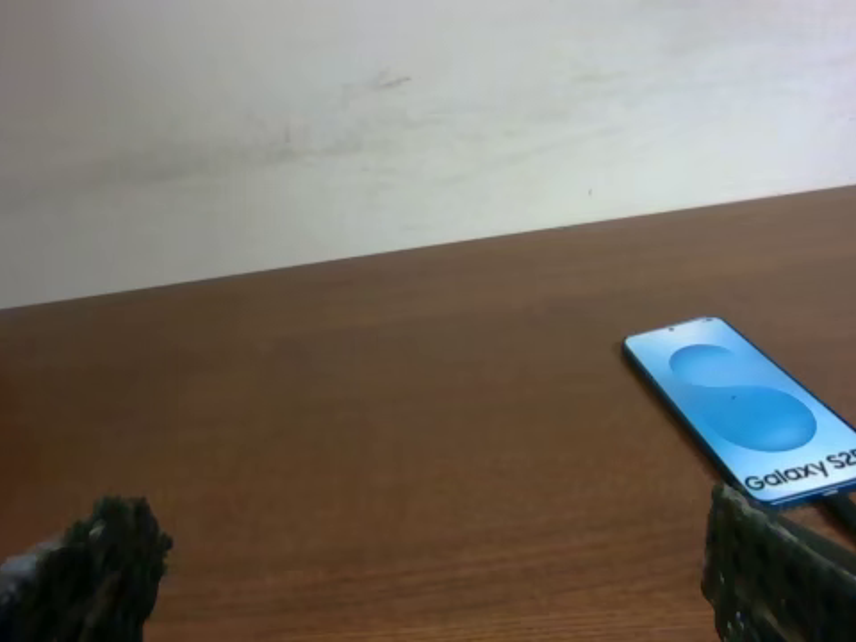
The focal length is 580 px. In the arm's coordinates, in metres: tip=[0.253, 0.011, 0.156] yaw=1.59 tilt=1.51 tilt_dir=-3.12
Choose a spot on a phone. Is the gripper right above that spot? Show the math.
Phone: pixel (794, 455)
Going straight down, the gripper lands: below the picture
Offset right in the picture: about 0.164 m
Offset up in the picture: about 0.157 m
Picture right, in the arm's axes = (cos(yaw), sin(yaw)) = (cos(1.59), sin(1.59)) = (-0.019, 1.000)
Picture up, in the arm's axes = (-sin(yaw), cos(yaw)) = (-1.000, -0.019)
Move = offset right * picture right + offset up * picture up = 0.164 * (-0.019, 1.000) + 0.157 * (-1.000, -0.019) = (-0.160, 0.161) m
New position = tip + move = (0.253, 0.011) + (-0.160, 0.161) = (0.093, 0.172) m
Distance to move = sqrt((-0.160)^2 + 0.161^2) = 0.227 m
Lined up (within 0.02 m)? 0.227 >= 0.02, so no
